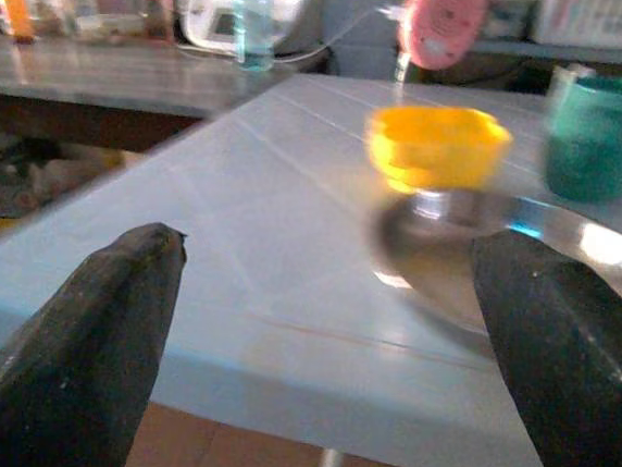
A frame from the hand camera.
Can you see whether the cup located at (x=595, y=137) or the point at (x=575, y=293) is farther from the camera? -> Of the two, the cup located at (x=595, y=137) and the point at (x=575, y=293), the farther is the cup located at (x=595, y=137).
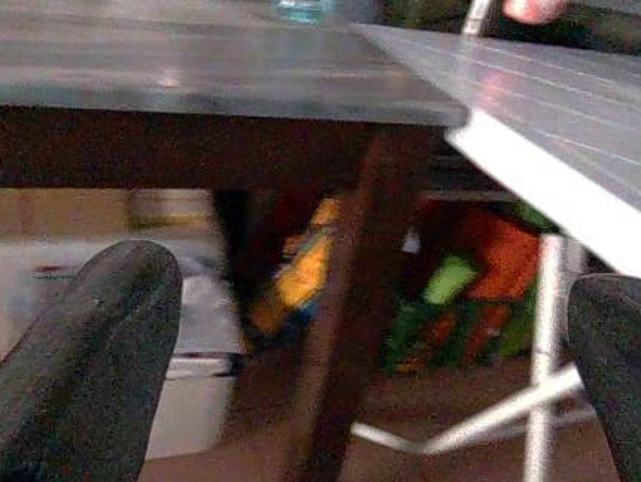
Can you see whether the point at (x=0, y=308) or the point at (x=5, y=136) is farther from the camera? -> Of the two, the point at (x=0, y=308) and the point at (x=5, y=136), the farther is the point at (x=0, y=308).
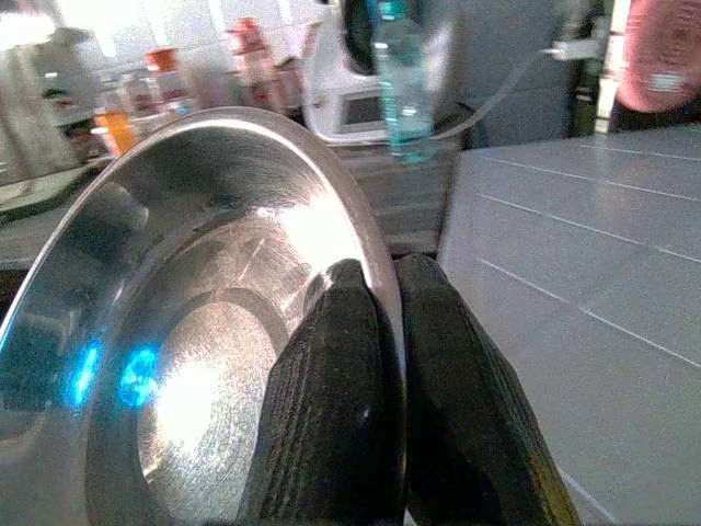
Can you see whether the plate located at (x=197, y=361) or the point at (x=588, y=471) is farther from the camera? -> Of the two, the plate located at (x=197, y=361) and the point at (x=588, y=471), the farther is the point at (x=588, y=471).
